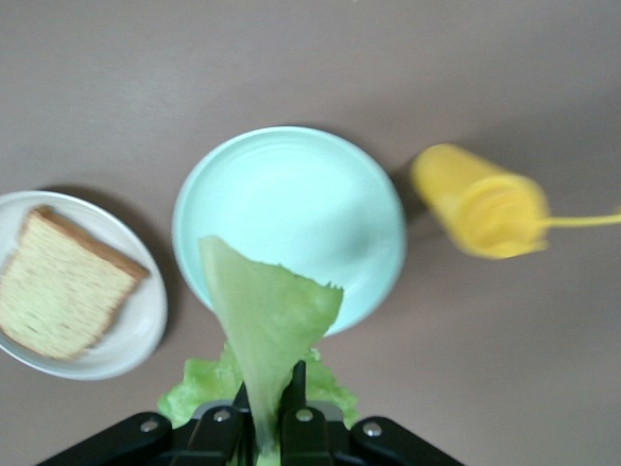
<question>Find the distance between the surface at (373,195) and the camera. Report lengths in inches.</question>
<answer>Approximately 13.9 inches.</answer>
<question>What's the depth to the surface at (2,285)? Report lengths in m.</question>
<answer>Approximately 0.379 meters.</answer>
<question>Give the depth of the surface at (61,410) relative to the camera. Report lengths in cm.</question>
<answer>Approximately 46.6 centimeters.</answer>
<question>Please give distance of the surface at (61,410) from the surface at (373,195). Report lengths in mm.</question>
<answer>Approximately 431 millimeters.</answer>
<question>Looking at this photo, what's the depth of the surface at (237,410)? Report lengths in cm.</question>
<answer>Approximately 12.0 centimeters.</answer>
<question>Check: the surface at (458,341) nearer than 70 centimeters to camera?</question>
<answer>Yes.</answer>
